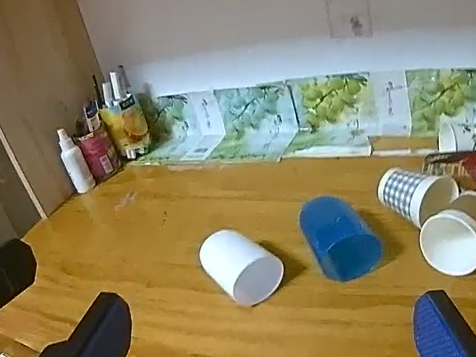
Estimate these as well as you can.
[request] To fix the centring error on the checkered paper cup at [416, 197], should the camera be rotated right or left?
[reply] Right
[request] Asked to hand over the left-hand one of the two as seen in the picture, which would you give, the white paper cup at [454, 240] or the blue cup at [339, 237]?
[reply] The blue cup
[request] To push the checkered paper cup at [416, 197] toward the blue cup at [339, 237], which side of the checkered paper cup at [416, 197] does my hand go on, right or left, from the camera's view?
[reply] Right
[request] Which direction, right or left, would a camera pan that heads toward the white paper cup at [454, 240]?
[reply] Right
